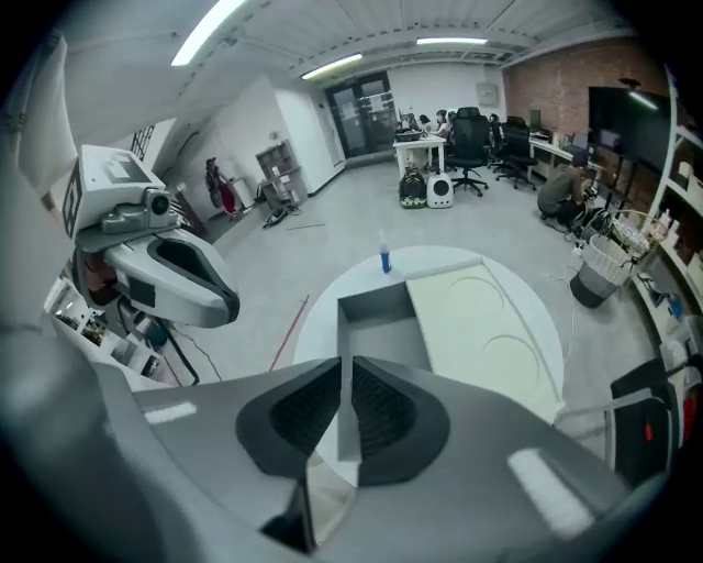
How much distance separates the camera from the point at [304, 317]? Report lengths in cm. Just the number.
121.9
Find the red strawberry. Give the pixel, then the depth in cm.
Red strawberry not found
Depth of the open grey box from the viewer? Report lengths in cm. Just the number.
30.4
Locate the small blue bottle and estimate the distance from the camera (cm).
[385, 258], 38.2 centimetres
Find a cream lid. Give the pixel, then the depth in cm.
[483, 320], 18.1 centimetres
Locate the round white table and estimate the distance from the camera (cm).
[320, 320], 35.6 centimetres
